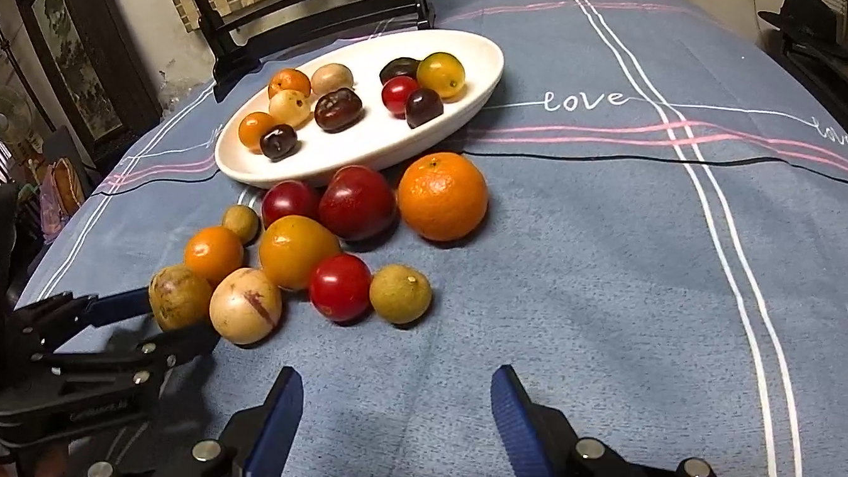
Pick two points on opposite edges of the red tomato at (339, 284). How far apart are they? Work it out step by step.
Actual size ≈ 3.1 cm
Edge pixels: (337, 321), (341, 254)
Size in the image = √((341 − 337)² + (321 − 254)²) = 67 px
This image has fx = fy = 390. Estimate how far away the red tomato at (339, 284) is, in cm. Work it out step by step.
Distance from the camera = focal length × actual size / size in the image = 390 × 3.1 / 67 = 18.0 cm
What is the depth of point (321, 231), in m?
0.188
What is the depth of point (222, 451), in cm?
7.2
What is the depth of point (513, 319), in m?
0.157
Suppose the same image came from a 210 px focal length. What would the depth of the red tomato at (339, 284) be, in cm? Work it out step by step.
Distance from the camera = focal length × actual size / size in the image = 210 × 3.1 / 67 = 9.7 cm
